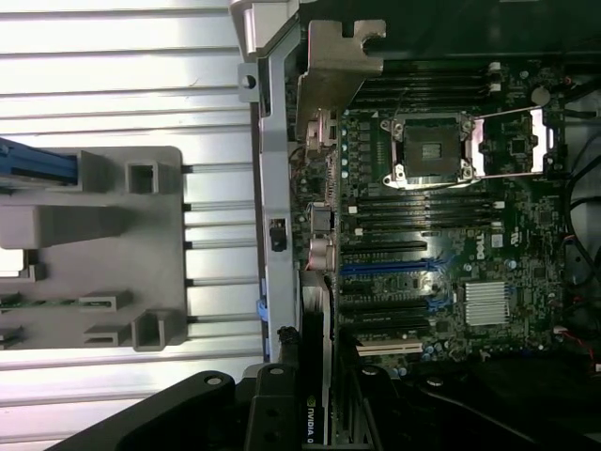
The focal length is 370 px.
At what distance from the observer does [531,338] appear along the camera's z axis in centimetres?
38.7

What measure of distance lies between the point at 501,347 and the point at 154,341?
1.169 feet

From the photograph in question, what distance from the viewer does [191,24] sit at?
0.376 metres

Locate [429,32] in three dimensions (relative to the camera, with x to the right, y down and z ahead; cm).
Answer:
(11.0, -16.7, 31.1)

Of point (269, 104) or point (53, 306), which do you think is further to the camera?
point (53, 306)

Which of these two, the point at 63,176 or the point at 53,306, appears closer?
the point at 63,176

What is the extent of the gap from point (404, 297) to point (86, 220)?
1.002 feet

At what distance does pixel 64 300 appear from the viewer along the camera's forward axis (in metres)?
0.375

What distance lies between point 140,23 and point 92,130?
0.120m

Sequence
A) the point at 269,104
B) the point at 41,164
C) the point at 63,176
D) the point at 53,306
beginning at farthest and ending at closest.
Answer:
1. the point at 53,306
2. the point at 63,176
3. the point at 41,164
4. the point at 269,104

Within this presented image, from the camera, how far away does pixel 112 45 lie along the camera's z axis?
37.6 centimetres

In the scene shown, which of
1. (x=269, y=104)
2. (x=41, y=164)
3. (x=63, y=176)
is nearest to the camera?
(x=269, y=104)

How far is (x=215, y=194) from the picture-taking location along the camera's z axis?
0.387m

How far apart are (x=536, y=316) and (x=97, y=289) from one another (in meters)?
0.462

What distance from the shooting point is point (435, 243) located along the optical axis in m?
0.378

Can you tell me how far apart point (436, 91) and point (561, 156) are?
14.9cm

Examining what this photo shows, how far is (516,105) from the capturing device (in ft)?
1.227

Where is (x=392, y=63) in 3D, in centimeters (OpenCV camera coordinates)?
(9.2, -16.5, 36.5)

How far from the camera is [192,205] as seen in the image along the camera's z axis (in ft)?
1.270

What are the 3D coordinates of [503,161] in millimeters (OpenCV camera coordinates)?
(209, -70, 376)

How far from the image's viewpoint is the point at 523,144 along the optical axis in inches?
14.81

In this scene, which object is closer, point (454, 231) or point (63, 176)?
point (63, 176)

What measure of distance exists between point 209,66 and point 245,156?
9.9 centimetres
